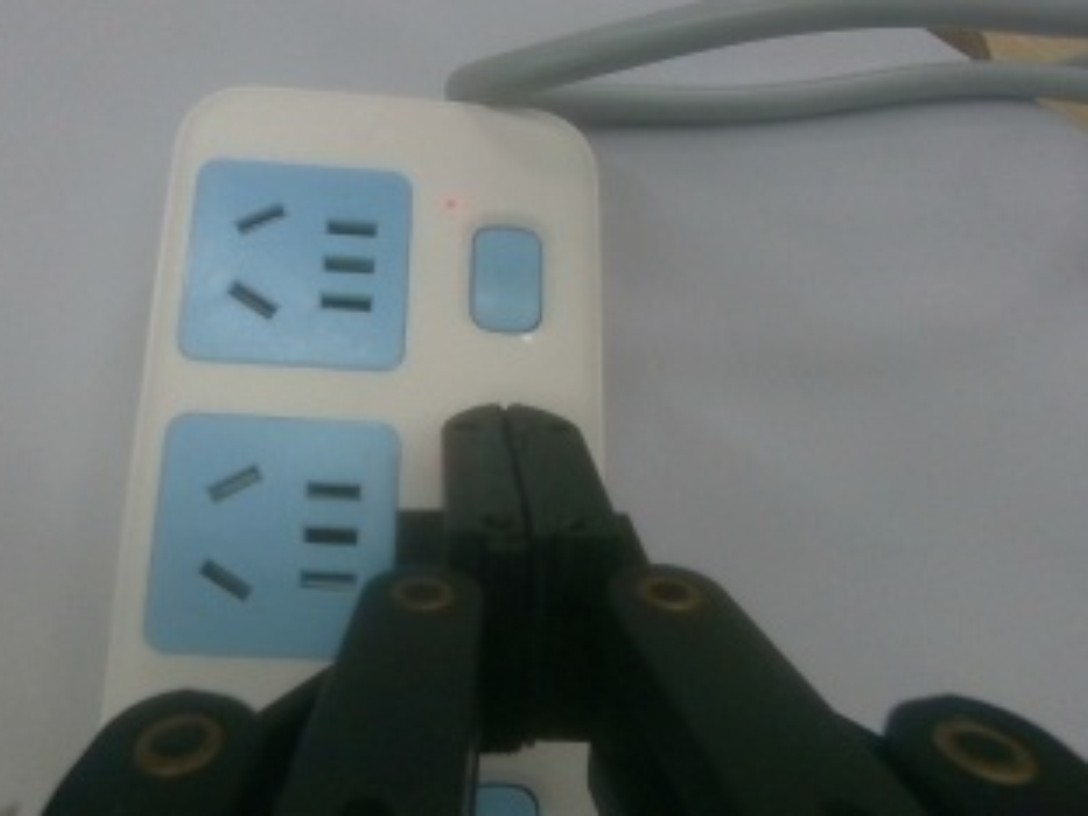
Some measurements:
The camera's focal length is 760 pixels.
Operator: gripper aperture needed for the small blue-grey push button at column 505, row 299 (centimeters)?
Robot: 1.1 cm
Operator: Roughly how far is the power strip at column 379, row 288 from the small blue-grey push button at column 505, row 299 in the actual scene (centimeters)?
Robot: 2.0 cm
